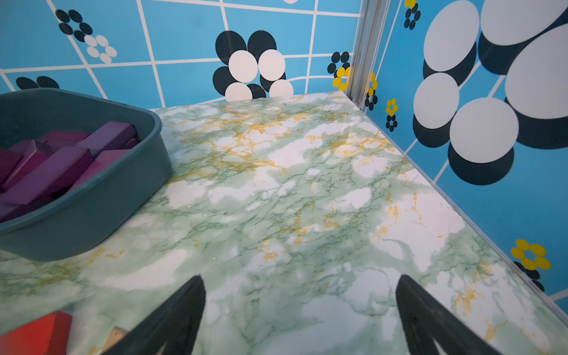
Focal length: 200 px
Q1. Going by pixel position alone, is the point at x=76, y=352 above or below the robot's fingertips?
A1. below

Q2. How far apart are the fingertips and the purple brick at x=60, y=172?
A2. approximately 237 millimetres

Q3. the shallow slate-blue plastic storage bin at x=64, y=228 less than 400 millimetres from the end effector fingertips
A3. yes

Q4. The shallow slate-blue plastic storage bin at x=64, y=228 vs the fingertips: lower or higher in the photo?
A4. higher

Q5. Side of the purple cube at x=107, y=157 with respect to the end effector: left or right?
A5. left

